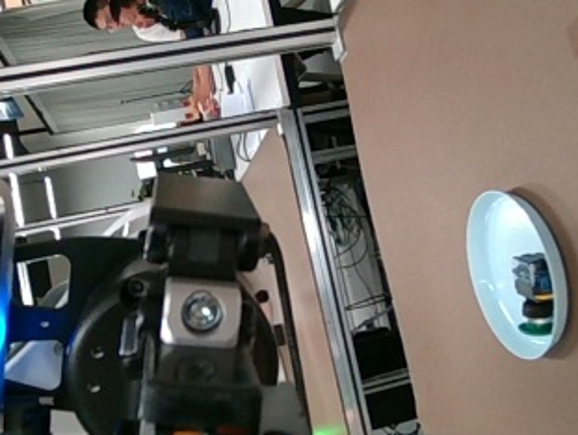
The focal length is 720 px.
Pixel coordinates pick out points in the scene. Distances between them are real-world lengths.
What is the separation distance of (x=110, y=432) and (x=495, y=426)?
769 mm

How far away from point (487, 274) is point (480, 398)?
8.56 inches

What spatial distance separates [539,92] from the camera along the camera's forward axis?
0.69 meters

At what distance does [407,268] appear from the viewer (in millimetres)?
1181

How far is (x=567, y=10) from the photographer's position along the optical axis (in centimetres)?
62.1

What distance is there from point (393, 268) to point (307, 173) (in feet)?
2.34

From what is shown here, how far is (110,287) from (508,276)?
60.6 centimetres

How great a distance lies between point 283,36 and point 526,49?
0.66m

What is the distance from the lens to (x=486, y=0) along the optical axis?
2.499 ft

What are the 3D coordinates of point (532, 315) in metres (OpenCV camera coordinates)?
(0.257, 0.103, 0.764)

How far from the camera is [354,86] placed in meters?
1.29

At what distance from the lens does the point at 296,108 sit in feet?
6.42

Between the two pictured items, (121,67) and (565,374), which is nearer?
(565,374)

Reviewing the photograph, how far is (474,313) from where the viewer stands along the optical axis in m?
0.95

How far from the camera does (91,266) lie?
1.025ft

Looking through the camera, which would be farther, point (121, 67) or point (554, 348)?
point (121, 67)

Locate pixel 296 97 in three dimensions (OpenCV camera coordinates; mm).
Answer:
(20, -329, 1963)

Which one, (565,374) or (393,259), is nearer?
(565,374)

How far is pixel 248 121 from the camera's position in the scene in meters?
2.03

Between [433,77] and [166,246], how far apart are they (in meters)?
0.77

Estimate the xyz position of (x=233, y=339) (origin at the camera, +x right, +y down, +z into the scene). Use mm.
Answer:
(-16, 35, 208)
